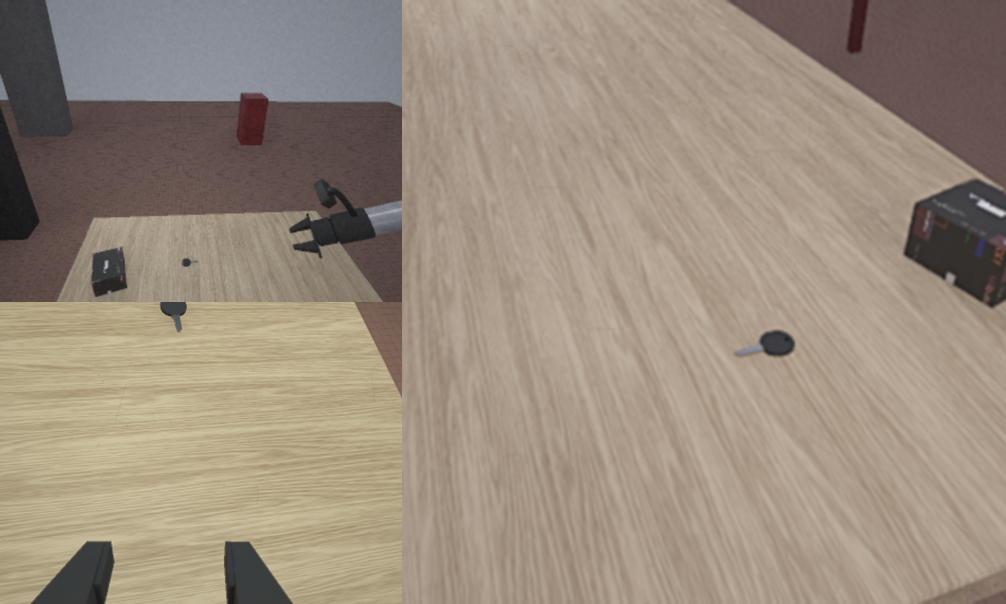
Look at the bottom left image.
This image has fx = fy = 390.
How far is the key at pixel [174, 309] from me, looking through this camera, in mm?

374

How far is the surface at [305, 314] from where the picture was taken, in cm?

40.5

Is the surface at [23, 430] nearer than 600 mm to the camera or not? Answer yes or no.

yes

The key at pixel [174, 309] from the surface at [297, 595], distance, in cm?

27.3

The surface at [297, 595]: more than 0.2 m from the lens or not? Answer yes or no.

yes

